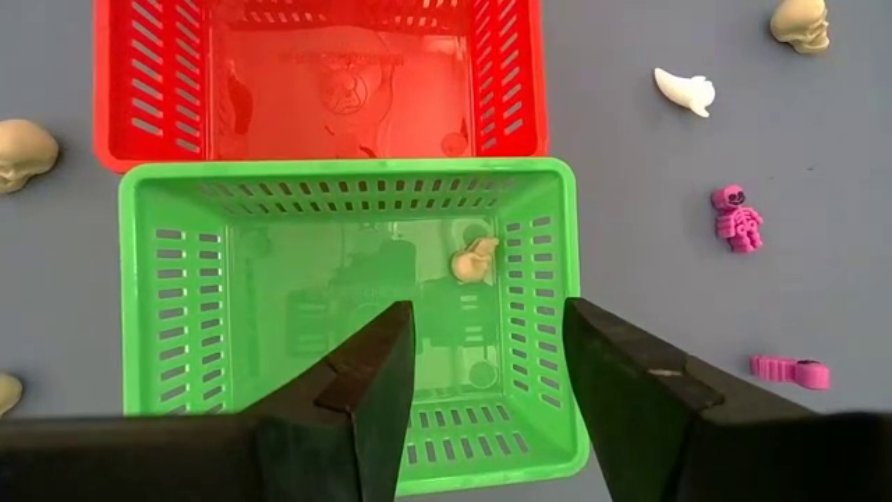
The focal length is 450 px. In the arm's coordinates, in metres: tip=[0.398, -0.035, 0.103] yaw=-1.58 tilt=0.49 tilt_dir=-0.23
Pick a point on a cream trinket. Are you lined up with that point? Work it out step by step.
Cream trinket: pixel (474, 261)
Going straight down, the gripper lands at: (440, 318)
Gap right in the picture ≈ 0.014 m
Gap up in the picture ≈ 0.025 m
Picture right, in the arm's axes = (cos(yaw), sin(yaw)) = (cos(-1.58), sin(-1.58)) = (-0.009, -1.000)
Picture up, in the arm's axes = (-sin(yaw), cos(yaw)) = (1.000, -0.009)
Move = gap right * picture right + gap up * picture up = 0.014 * (-0.009, -1.000) + 0.025 * (1.000, -0.009) = (0.025, -0.014) m
Target = tip + move = (0.398, -0.035) + (0.025, -0.014) = (0.423, -0.049) m
Length of the move = sqrt(0.025^2 + (-0.014)^2) = 0.029 m
Lined up (within 0.02 m)? 0.029 >= 0.02, so no
